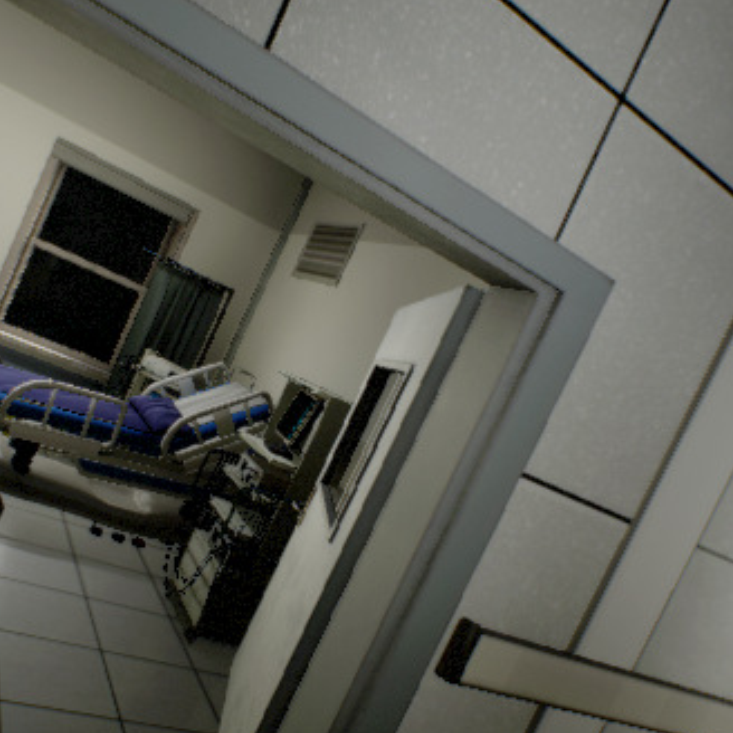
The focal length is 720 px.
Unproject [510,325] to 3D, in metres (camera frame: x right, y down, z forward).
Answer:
(0.37, -0.11, 2.03)

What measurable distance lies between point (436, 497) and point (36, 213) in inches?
199

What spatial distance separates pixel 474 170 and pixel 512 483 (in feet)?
2.80

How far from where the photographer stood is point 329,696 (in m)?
2.01

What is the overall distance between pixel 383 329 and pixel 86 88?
336 centimetres

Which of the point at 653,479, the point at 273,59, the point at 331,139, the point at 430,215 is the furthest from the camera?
the point at 653,479

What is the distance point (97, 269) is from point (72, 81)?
1563mm

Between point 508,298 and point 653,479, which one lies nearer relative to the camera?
point 508,298

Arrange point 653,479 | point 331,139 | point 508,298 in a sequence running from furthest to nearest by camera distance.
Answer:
point 653,479
point 508,298
point 331,139

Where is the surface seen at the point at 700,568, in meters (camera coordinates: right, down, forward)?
(1.11, 0.70, 2.61)

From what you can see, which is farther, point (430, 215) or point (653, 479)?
point (653, 479)

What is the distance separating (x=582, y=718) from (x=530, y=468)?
0.95 m

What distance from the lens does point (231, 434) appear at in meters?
4.24

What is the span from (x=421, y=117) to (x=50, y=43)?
5120 mm

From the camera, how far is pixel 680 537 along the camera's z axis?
248 centimetres

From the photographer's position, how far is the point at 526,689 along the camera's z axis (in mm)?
2252

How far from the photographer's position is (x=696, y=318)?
233cm

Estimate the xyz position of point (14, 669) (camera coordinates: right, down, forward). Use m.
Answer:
(-1.44, 1.24, 2.70)

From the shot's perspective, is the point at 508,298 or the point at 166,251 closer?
the point at 508,298

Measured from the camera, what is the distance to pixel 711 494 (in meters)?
2.51

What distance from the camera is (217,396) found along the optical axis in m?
4.73

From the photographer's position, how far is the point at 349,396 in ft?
15.7

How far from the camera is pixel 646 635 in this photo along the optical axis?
2.51 meters
